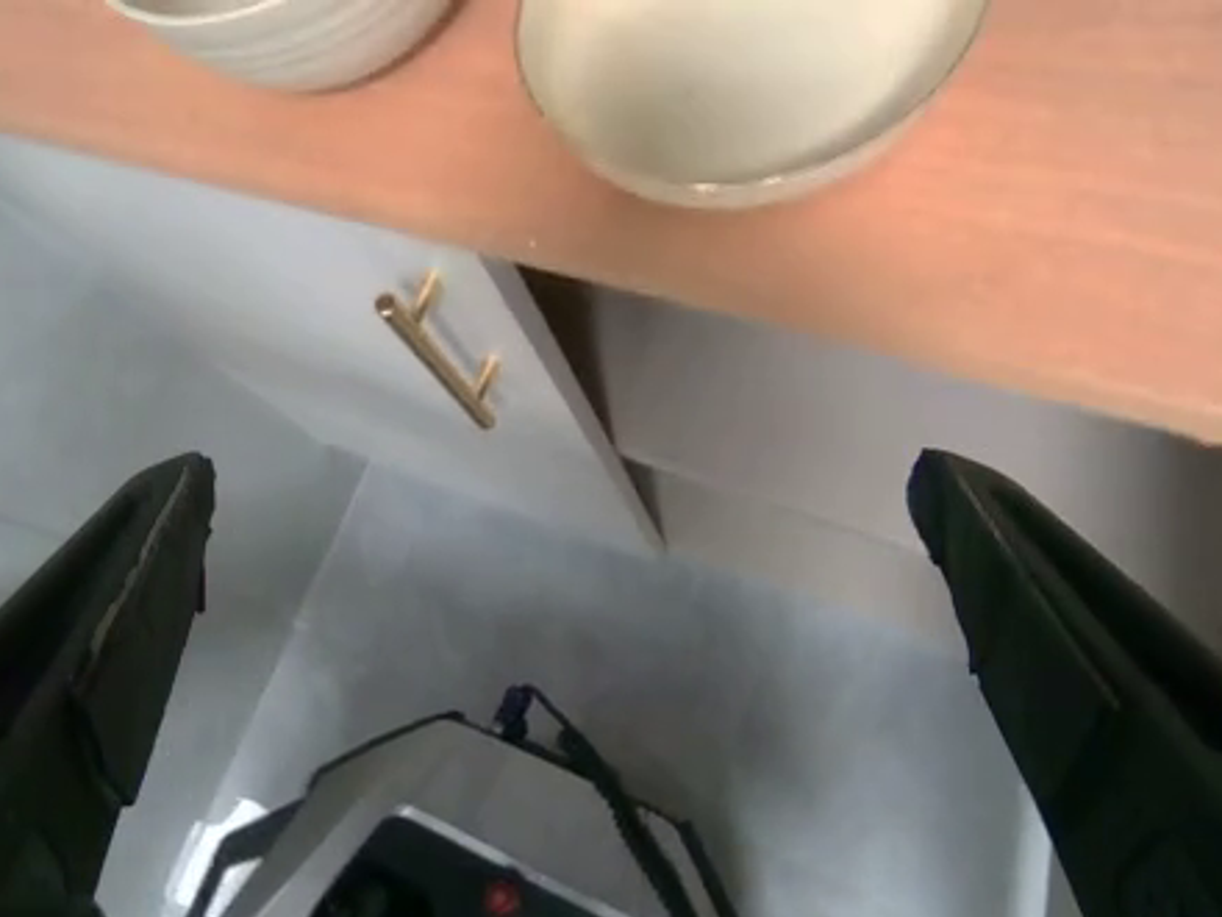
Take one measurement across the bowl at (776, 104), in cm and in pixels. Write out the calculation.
Real span ≈ 12.0 cm
Edges: (537, 104), (923, 104)
Apparent span = 923 − 537 = 386 px
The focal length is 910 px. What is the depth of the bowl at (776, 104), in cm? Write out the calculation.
Distance = focal length × real span ÷ apparent span = 910 × 12.0 ÷ 386 = 28.3 cm
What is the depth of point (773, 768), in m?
0.963
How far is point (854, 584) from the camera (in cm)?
87.8
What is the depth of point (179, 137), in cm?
37.2
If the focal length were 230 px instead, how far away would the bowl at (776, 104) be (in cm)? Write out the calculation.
Distance = focal length × real span ÷ apparent span = 230 × 12.0 ÷ 386 = 7.2 cm
